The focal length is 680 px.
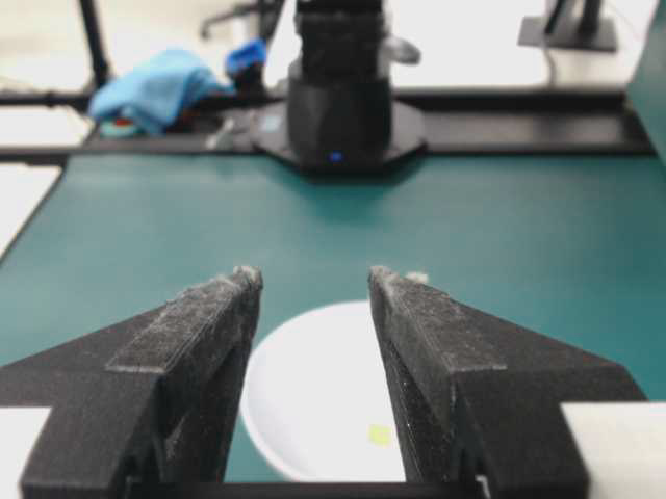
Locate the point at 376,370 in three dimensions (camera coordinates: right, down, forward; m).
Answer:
(0.033, 0.077, 0.468)

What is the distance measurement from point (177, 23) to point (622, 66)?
9.309ft

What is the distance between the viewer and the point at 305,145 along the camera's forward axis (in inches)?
30.00

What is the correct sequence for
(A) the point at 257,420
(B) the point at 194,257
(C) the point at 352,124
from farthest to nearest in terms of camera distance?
1. (C) the point at 352,124
2. (B) the point at 194,257
3. (A) the point at 257,420

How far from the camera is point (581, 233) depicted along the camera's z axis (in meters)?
0.66

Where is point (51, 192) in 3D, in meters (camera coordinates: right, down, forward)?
(-0.298, -0.072, 0.727)

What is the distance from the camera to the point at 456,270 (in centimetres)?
60.8

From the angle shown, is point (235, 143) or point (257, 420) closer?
point (257, 420)

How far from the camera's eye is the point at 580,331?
0.54m

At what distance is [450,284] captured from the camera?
0.59 meters

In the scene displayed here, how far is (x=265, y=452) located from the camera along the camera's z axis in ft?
1.15

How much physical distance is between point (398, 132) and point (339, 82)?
0.12 metres

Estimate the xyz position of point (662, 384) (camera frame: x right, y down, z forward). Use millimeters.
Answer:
(242, 91, 491)

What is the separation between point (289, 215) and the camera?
68.8 cm

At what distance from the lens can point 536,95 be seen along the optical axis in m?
0.92

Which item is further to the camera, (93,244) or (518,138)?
(518,138)

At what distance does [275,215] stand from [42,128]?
38.6cm

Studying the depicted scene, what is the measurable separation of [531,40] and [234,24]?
245.9cm

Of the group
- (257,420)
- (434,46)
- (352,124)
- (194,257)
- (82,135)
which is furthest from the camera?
(434,46)

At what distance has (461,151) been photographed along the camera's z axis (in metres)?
0.80

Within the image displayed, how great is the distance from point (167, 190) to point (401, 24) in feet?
2.40

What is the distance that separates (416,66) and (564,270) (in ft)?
1.89
